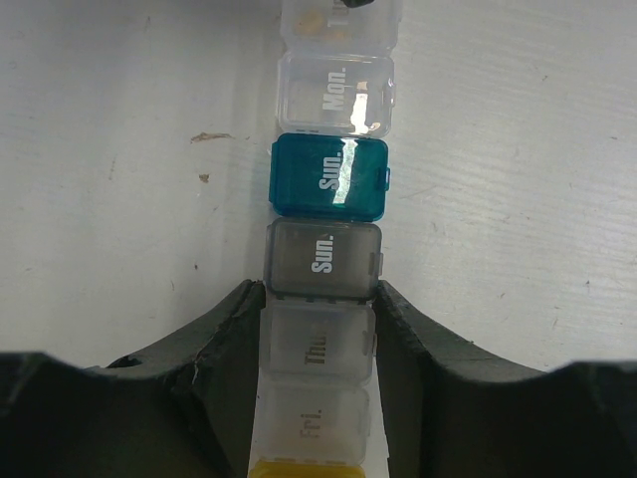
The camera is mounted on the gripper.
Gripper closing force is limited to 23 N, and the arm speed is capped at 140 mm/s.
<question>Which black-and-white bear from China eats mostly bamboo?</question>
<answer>The giant panda</answer>
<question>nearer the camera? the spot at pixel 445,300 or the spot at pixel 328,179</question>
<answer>spot at pixel 328,179</answer>
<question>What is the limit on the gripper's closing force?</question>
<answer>23 N</answer>
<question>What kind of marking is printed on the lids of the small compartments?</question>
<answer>The lids are printed with abbreviated days of the week.</answer>
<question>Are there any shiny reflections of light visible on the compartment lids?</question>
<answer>Yes, bright glare shows on some of the lids, including the teal one.</answer>
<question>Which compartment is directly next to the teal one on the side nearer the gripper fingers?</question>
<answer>A dark grey compartment is directly next to it on that side.</answer>
